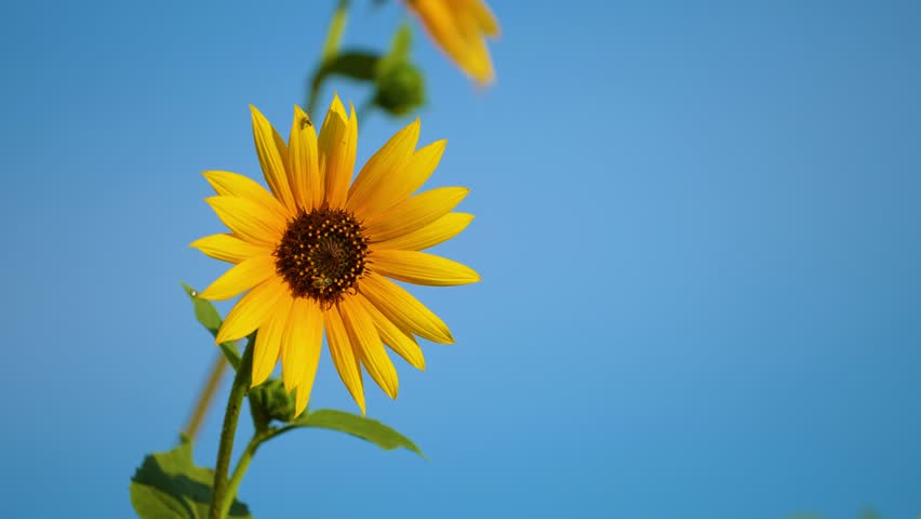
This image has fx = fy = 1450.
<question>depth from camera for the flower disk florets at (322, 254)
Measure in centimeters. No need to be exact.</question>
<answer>42 cm</answer>
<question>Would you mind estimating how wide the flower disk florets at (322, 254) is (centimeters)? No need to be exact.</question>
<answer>3 cm</answer>
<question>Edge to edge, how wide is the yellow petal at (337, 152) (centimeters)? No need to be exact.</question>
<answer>1 cm</answer>
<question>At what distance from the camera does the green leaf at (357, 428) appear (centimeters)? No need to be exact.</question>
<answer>43 cm</answer>
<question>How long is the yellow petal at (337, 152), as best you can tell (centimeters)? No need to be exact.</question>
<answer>3 cm</answer>
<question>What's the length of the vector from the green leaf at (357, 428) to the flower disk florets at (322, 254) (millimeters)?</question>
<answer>55 mm</answer>
